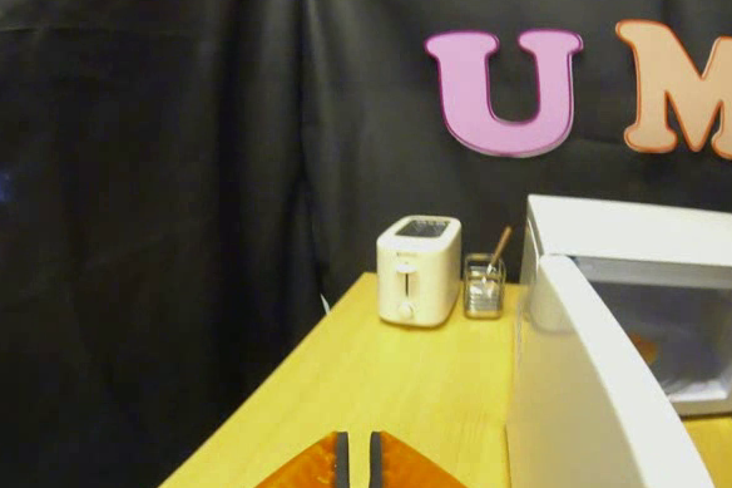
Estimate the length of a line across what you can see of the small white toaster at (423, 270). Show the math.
Real size ≈ 13.9 cm
Opposite edges: (377, 270), (459, 270)
Apparent size = 459 - 377 = 82 px
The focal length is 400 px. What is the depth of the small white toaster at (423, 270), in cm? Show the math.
Distance from the camera = focal length · real size / apparent size = 400 · 13.9 / 82 = 67.8 cm
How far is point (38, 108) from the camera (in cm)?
36.4
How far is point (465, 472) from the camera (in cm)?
36.1
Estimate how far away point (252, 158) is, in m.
0.78
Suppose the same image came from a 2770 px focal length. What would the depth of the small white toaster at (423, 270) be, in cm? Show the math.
Distance from the camera = focal length · real size / apparent size = 2770 · 13.9 / 82 = 469.5 cm
